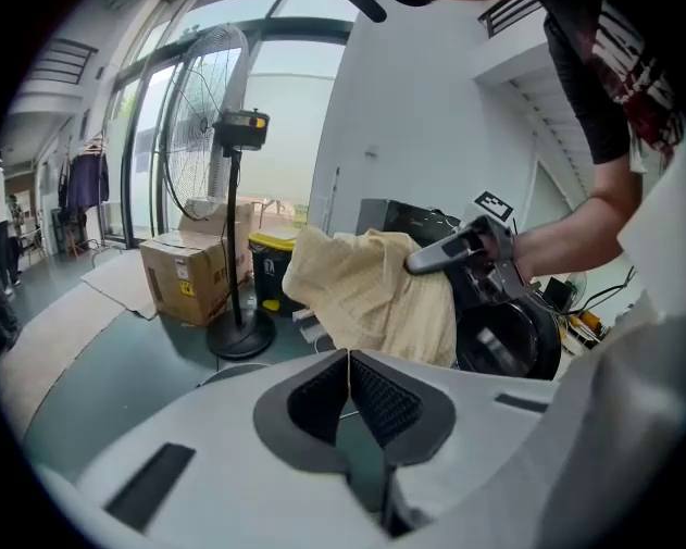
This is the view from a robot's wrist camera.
**Question:** closest to cam between pixel column 274, row 170 and pixel column 204, row 231? Reply in plain English.
**Answer:** Of pixel column 274, row 170 and pixel column 204, row 231, the one in front from the camera's view is pixel column 204, row 231.

**Question:** closest to cam between pixel column 238, row 150 and pixel column 249, row 213? Reply in plain English.
**Answer:** Of pixel column 238, row 150 and pixel column 249, row 213, the one in front from the camera's view is pixel column 238, row 150.

**Question:** closest to cam between pixel column 312, row 222 and pixel column 398, row 266? Reply in plain English.
**Answer:** Of pixel column 312, row 222 and pixel column 398, row 266, the one in front from the camera's view is pixel column 398, row 266.

**Question:** What is the direct line distance between pixel column 204, row 231 and pixel column 400, row 287? Reply in plain English.
**Answer:** Straight-line distance, pixel column 204, row 231 to pixel column 400, row 287: 126cm.

**Question:** How far from the camera would you say pixel column 400, row 287 is? Reply in plain English.
**Answer:** Looking through the camera, pixel column 400, row 287 is about 20cm away.

